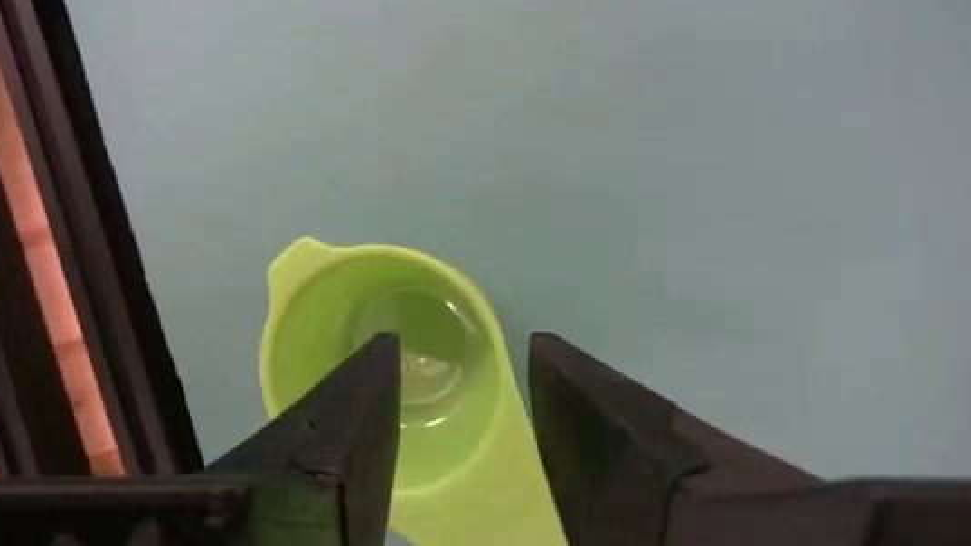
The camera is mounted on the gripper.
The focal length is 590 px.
Suppose someone exchanges the positions of the green cup at pixel (445, 351) and the black frame rail at pixel (78, 208); where would the green cup at pixel (445, 351) sit relative to the black frame rail at pixel (78, 208) in the photo, right or left? left
Swiping on a touchscreen showing this image from the green cup at pixel (445, 351) straight over to the black frame rail at pixel (78, 208), would the swipe go right or left? left
Scrolling through this picture from its upper end, which of the green cup at pixel (445, 351) or the black frame rail at pixel (78, 208) do you come across first? the black frame rail
